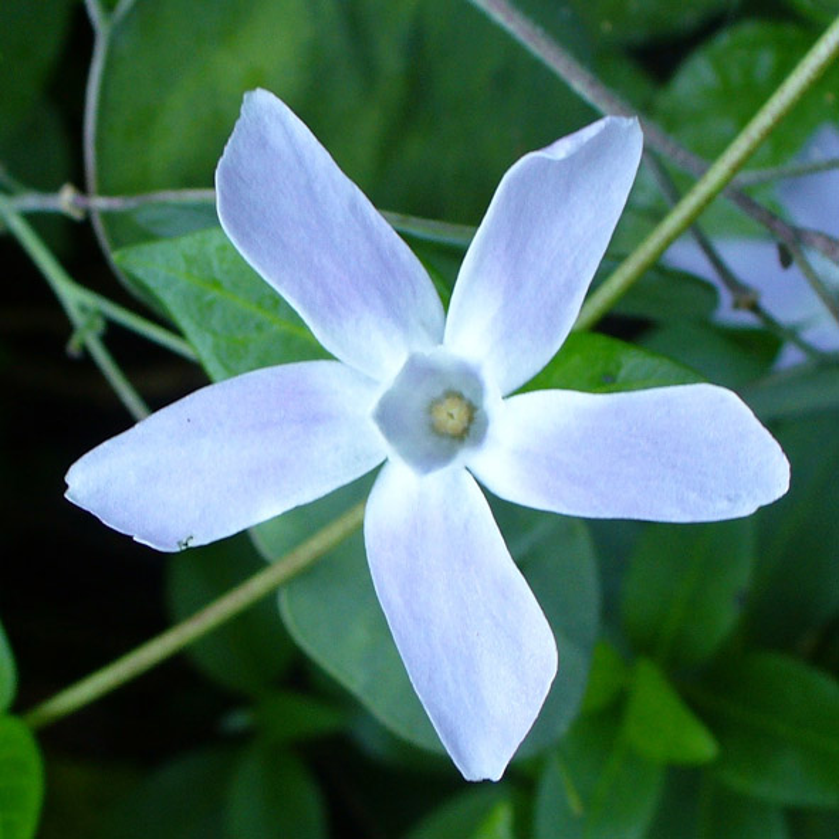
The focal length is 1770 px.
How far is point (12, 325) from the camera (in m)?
0.163
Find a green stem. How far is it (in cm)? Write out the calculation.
Pixel: (193, 625)
Edge pixels: (31, 727), (364, 508)
Size in pixels = sqrt((364 - 31)^2 + (727 - 508)^2) = 399 px
True size: about 2.7 cm
Distance = focal length * true size / size in pixels = 1770 * 2.7 / 399 = 12.0 cm
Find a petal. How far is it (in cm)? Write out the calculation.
Pixel: (459, 613)
Edge pixels: (402, 466), (507, 761)
Size in pixels = sqrt((507 - 402)^2 + (761 - 466)^2) = 313 px
True size: about 1.8 cm
Distance = focal length * true size / size in pixels = 1770 * 1.8 / 313 = 10.2 cm
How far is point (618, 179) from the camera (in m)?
0.098
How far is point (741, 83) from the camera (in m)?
0.155
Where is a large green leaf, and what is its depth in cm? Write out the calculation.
Pixel: (366, 636)
Edge pixels: (281, 605), (596, 622)
Size in pixels = sqrt((596 - 281)^2 + (622 - 605)^2) = 315 px
True size: about 2.2 cm
Distance = focal length * true size / size in pixels = 1770 * 2.2 / 315 = 12.4 cm
